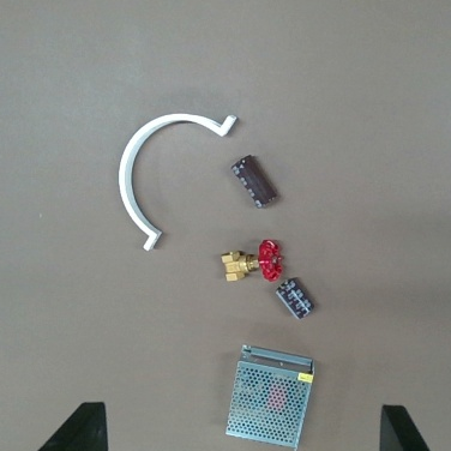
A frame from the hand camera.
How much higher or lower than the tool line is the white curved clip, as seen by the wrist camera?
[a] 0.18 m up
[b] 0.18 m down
a
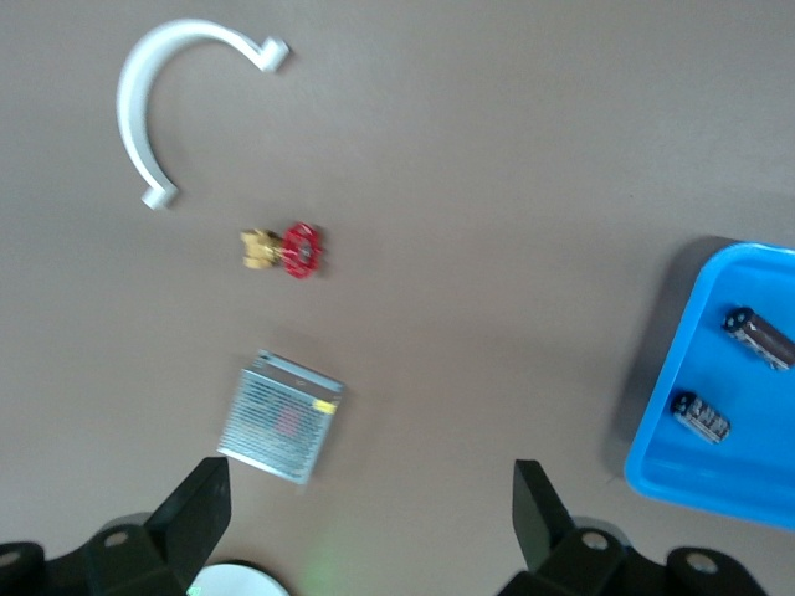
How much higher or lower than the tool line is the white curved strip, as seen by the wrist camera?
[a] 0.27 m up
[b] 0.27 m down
a
